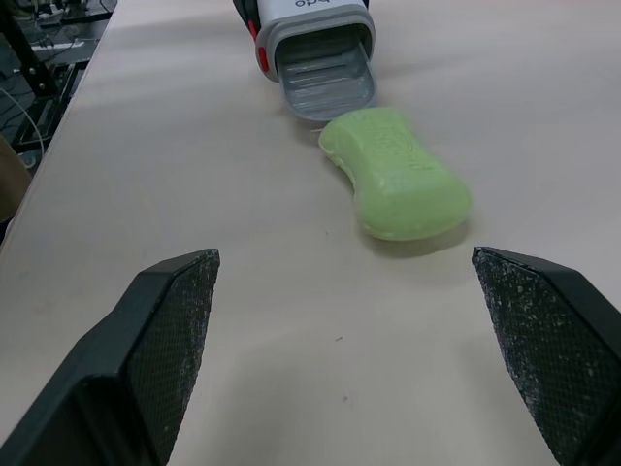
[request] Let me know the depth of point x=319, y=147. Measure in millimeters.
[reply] 226 millimeters
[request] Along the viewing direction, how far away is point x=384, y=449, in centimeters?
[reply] 10.6 centimeters
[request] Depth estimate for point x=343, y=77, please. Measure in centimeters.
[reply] 23.8 centimeters
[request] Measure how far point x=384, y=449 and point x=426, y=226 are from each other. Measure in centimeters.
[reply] 8.4 centimeters
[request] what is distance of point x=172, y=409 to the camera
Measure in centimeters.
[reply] 7.0 centimeters
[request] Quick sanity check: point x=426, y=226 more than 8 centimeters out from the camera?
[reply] yes
